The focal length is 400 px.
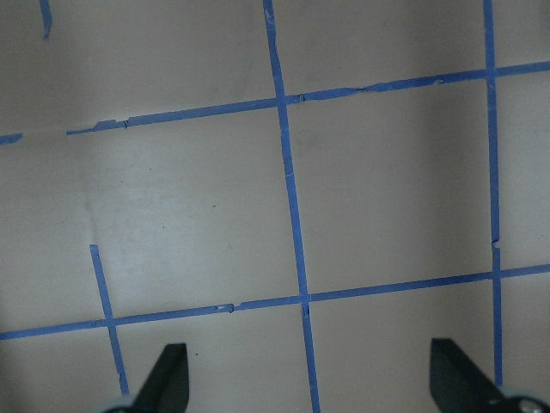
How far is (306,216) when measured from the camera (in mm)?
478

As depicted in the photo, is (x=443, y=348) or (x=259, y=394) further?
(x=259, y=394)

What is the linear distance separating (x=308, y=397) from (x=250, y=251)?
21.2cm

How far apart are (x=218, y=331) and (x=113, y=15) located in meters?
0.390

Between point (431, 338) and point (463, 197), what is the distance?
18.4cm

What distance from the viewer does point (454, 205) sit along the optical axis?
1.561 ft

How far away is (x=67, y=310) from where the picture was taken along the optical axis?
499mm

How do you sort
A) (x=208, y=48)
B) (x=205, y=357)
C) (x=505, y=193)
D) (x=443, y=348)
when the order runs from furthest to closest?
(x=205, y=357)
(x=505, y=193)
(x=208, y=48)
(x=443, y=348)

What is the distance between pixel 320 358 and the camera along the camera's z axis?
0.512 m

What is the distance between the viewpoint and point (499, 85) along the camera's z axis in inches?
17.75

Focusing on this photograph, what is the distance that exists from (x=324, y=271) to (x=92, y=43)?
1.232 ft

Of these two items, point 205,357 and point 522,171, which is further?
point 205,357

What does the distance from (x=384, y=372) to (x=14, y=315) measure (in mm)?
479

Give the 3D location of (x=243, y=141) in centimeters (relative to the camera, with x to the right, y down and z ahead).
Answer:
(-4.2, -7.2, 46.2)

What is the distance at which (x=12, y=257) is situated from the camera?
0.487 metres

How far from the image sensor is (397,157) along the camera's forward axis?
466mm

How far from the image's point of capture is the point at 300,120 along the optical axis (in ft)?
1.502

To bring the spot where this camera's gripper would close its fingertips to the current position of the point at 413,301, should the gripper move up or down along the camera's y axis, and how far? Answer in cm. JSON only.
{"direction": "down", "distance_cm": 6.2}

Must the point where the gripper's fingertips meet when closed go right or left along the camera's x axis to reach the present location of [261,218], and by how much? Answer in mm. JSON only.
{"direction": "left", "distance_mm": 33}

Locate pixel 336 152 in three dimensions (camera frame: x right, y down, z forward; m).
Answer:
(0.066, -0.060, 0.465)

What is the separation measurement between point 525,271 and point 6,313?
653 mm

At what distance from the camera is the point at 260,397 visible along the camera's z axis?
52.2 centimetres

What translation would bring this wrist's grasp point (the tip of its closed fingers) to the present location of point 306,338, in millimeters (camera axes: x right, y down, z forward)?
(23, 112, 347)

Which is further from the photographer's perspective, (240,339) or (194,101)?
(240,339)

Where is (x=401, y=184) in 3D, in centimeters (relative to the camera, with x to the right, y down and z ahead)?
(14.4, -2.3, 47.1)

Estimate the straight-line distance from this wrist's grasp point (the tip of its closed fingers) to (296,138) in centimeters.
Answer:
33.1

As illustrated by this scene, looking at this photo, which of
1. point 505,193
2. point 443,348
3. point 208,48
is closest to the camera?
point 443,348
